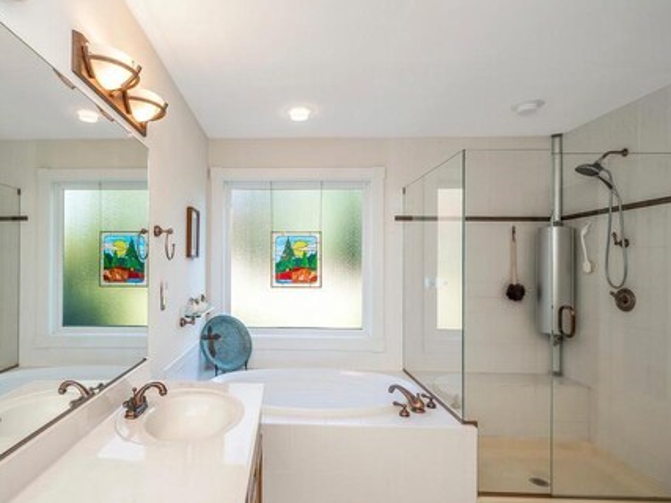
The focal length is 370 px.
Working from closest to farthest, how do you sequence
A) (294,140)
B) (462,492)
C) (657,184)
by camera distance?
(462,492)
(657,184)
(294,140)

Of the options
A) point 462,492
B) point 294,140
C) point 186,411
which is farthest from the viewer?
point 294,140

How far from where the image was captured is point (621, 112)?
9.56ft

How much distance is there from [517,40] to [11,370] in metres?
2.45

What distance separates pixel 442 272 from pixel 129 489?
236 cm

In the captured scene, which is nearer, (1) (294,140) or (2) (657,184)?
(2) (657,184)

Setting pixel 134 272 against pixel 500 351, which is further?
pixel 500 351

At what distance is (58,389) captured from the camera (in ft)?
3.21

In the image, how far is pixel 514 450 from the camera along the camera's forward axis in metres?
2.65

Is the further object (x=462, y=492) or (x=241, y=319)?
(x=241, y=319)

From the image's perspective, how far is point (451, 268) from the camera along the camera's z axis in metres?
2.69

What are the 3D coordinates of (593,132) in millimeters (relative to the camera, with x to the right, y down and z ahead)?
(1776, -817, 3094)

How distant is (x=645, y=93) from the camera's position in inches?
108

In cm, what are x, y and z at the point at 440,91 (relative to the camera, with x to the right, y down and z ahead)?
(60, -96, 250)

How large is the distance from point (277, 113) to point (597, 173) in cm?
222

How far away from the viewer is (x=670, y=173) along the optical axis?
101 inches

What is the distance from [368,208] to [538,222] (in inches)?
50.8

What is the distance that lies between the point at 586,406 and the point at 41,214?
344 centimetres

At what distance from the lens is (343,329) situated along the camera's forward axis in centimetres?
312

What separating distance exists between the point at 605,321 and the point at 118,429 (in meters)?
3.11

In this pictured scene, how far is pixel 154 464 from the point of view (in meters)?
0.91

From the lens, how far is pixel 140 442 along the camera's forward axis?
3.36ft

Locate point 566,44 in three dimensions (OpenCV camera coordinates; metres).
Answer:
(1.07, -0.98, 2.10)
